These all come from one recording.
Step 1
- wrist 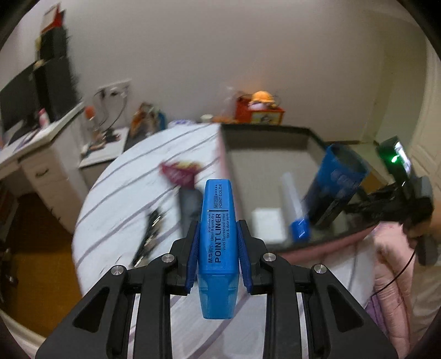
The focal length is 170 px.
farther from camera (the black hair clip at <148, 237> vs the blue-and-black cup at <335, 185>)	The black hair clip.
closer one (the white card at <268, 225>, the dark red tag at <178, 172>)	The white card.
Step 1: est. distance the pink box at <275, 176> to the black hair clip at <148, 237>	9.8 in.
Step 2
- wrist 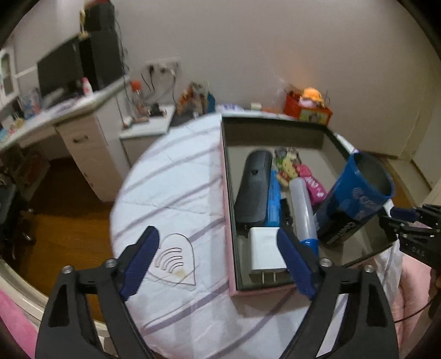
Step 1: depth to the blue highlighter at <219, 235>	4.1 in.
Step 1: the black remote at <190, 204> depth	9.4 in.
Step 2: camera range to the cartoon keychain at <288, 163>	10.6 in.
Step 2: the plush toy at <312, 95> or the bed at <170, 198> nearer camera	The bed.
